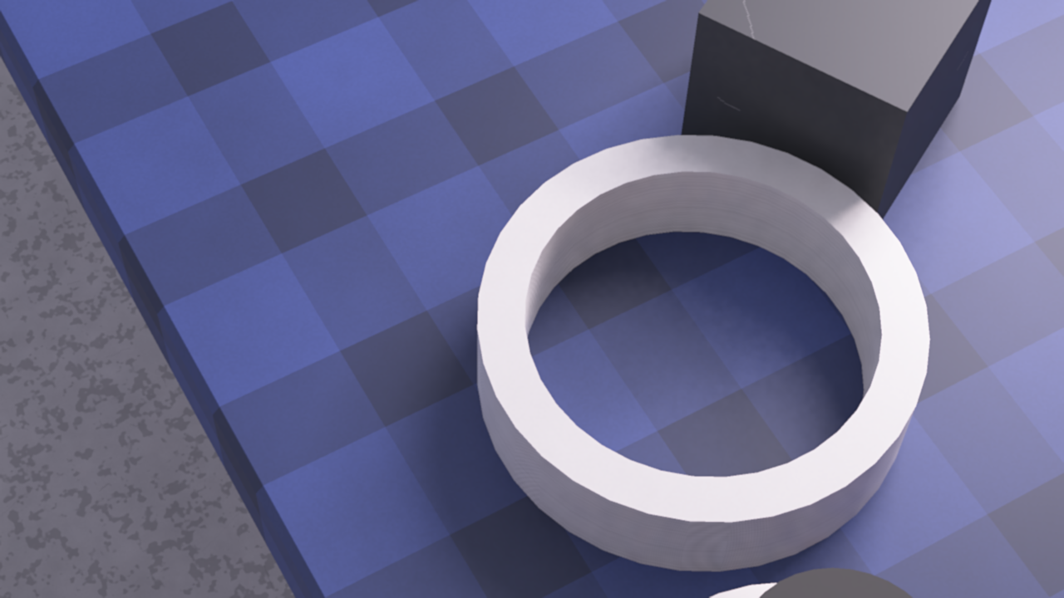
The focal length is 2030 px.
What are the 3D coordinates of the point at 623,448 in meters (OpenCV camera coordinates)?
(0.020, 0.032, 0.442)

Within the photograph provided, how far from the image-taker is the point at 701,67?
456mm

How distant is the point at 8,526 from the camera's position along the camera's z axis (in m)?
1.375

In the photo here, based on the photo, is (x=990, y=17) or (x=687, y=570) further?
(x=990, y=17)

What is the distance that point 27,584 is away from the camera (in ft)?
4.440

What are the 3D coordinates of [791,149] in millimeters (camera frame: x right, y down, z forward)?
(59, -34, 461)

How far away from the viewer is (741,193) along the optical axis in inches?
17.97

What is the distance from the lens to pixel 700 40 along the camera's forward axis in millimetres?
449

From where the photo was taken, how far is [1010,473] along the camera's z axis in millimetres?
441

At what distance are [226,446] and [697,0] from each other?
0.540ft

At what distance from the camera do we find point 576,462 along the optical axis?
413 mm

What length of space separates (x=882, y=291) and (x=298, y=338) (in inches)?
5.09

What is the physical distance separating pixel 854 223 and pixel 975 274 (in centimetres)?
4.0

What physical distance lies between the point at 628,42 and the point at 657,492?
0.451 ft

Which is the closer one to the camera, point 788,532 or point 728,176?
point 788,532

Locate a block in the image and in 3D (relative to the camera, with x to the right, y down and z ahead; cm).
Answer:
[834,81], at (6.5, -4.6, 43.5)

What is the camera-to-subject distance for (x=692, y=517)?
407 mm

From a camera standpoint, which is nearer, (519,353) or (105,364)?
(519,353)
